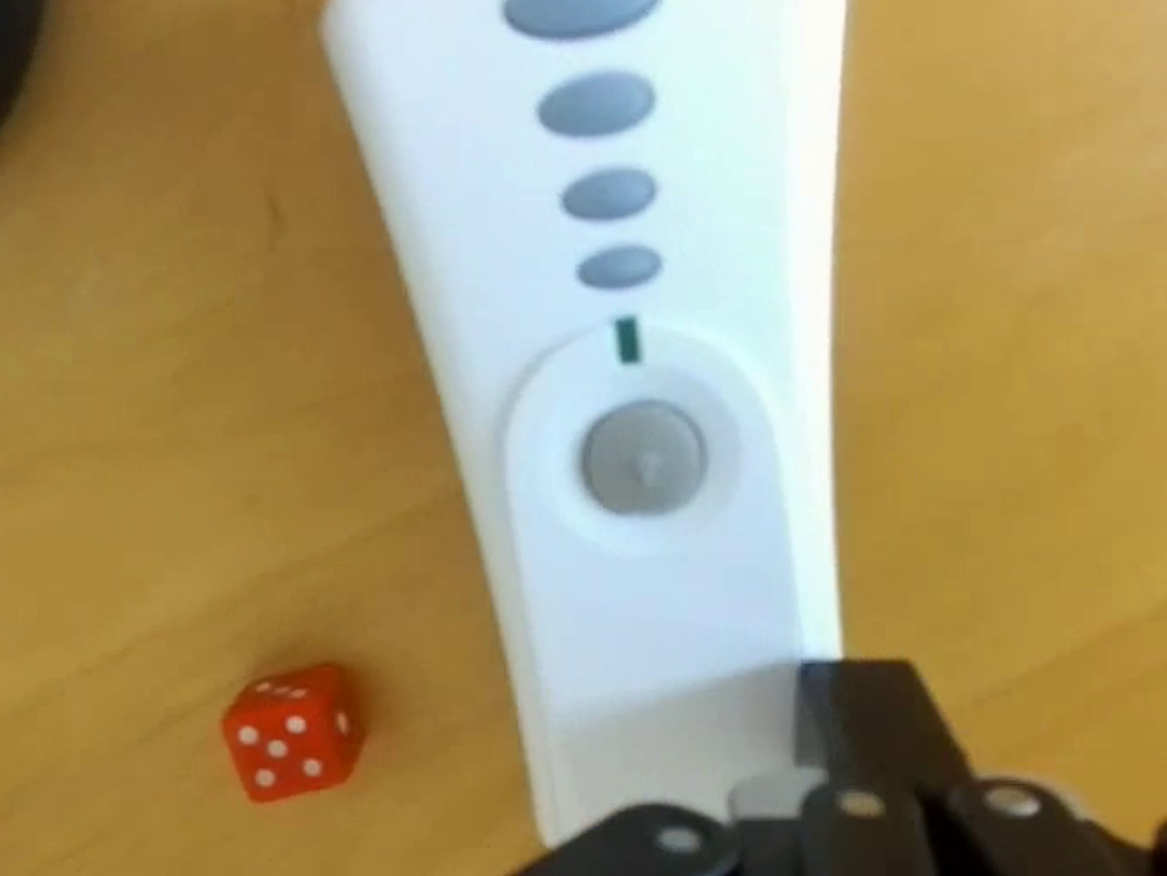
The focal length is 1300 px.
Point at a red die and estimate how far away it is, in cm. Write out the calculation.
Pixel: (294, 733)
Opposite edges: (227, 749), (359, 716)
Span in the image = √((359 − 227)² + (749 − 716)²) = 136 px
True span ≈ 2.0 cm
Depth = focal length × true span / span in the image = 1300 × 2.0 / 136 = 19.1 cm
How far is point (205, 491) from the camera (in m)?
0.196
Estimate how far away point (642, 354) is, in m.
0.157
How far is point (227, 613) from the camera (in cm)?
20.3
